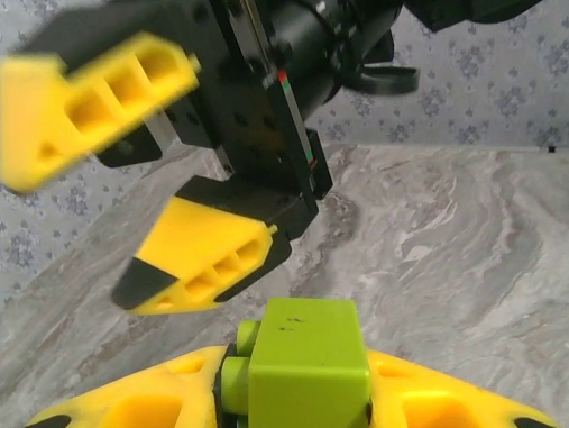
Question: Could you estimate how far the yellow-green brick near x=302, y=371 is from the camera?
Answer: 7.0 cm

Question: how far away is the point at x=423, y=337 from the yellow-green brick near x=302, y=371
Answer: 38.7 cm

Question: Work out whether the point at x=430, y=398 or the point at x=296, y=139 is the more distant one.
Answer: the point at x=296, y=139

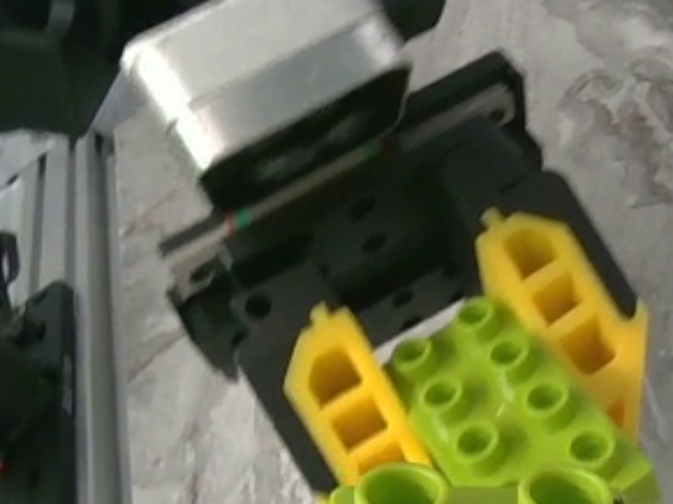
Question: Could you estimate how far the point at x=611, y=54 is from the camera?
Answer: 42.1 cm

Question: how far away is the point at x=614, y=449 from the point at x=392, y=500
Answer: 8.4 cm

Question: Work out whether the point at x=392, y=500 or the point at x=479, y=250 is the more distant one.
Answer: the point at x=479, y=250

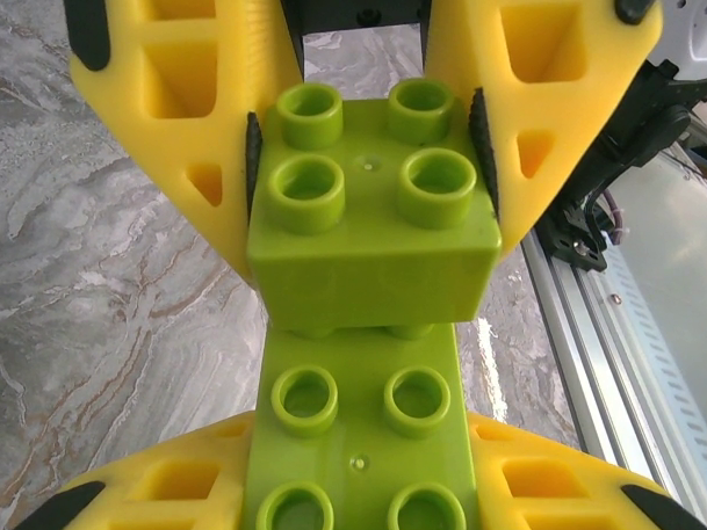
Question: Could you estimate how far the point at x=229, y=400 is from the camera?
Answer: 17.9 cm

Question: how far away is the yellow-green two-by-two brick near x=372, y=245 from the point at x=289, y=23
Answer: 7.5 cm

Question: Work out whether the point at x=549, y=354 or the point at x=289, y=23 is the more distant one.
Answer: the point at x=549, y=354

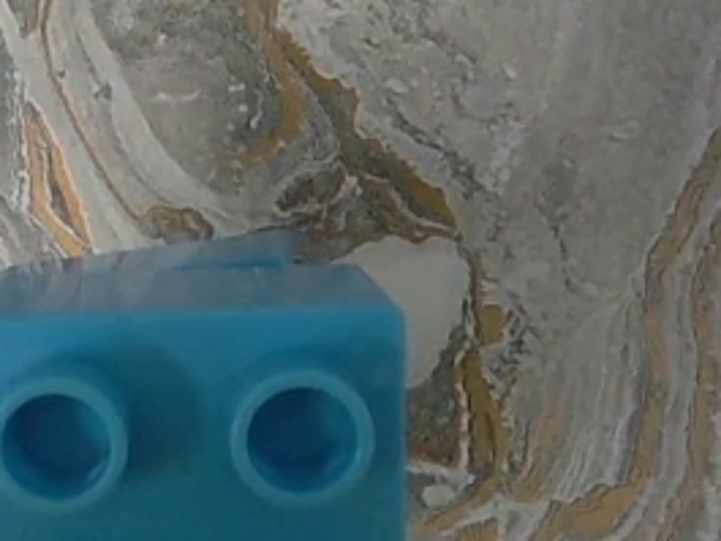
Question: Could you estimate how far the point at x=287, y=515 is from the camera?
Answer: 7.8 cm

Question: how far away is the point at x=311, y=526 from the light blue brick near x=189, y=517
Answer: 0.9 cm

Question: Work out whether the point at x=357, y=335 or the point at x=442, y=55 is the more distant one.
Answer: the point at x=442, y=55

